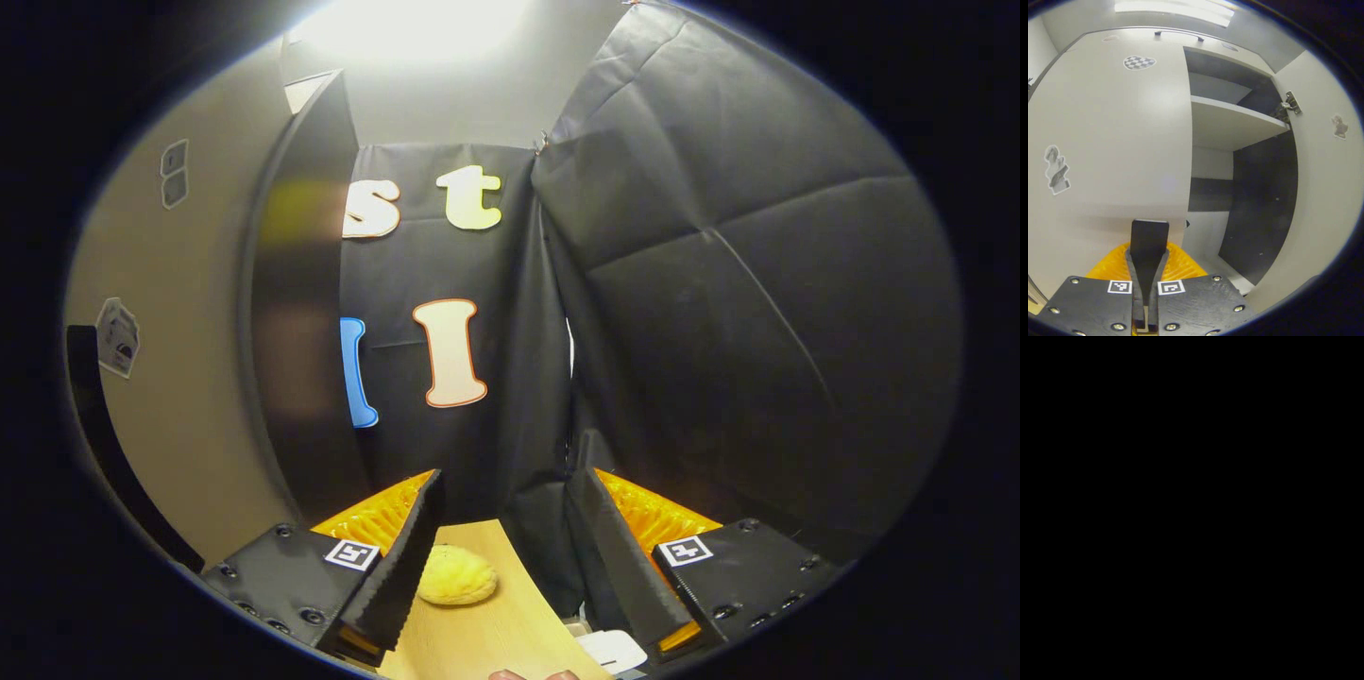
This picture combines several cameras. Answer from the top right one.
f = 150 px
Q1. distance from camera to the surface at (1239, 208)? Report lengths in centimetres. Round it. Answer in a sentence.
A1. It's 49 cm away.

Q2. The white shelf at pixel (1230, 126) or the surface at (1139, 146): which one is farther away from the camera? Answer in a sentence.
A2. I'd go with the white shelf at pixel (1230, 126).

Q3. Less than 20 cm from the camera: is that where the surface at (1092, 194) is? True or false?
A3. true

